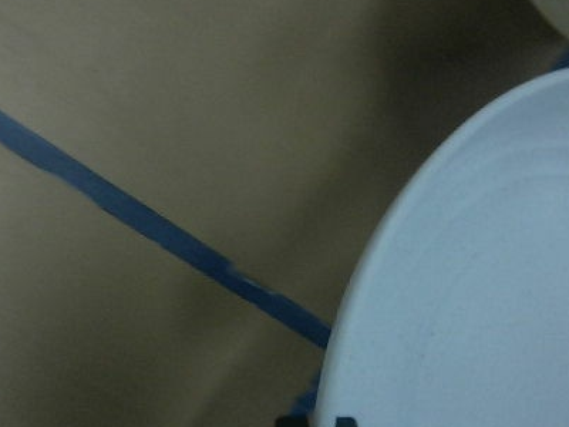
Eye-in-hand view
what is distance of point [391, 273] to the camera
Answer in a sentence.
Point [391, 273] sits 196 mm from the camera.
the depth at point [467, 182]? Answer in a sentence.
The photo places point [467, 182] at a depth of 199 mm.
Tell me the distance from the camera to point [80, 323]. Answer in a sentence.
Point [80, 323] is at a depth of 249 mm.
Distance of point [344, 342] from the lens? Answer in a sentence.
Looking through the camera, point [344, 342] is about 161 mm away.
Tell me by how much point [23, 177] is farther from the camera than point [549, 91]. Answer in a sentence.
Relative to the camera, point [23, 177] is deeper than point [549, 91] by 47 mm.
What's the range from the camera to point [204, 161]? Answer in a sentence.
From the lens, point [204, 161] is about 247 mm away.
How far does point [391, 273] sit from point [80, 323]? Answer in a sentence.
The direct distance between point [80, 323] and point [391, 273] works out to 124 mm.
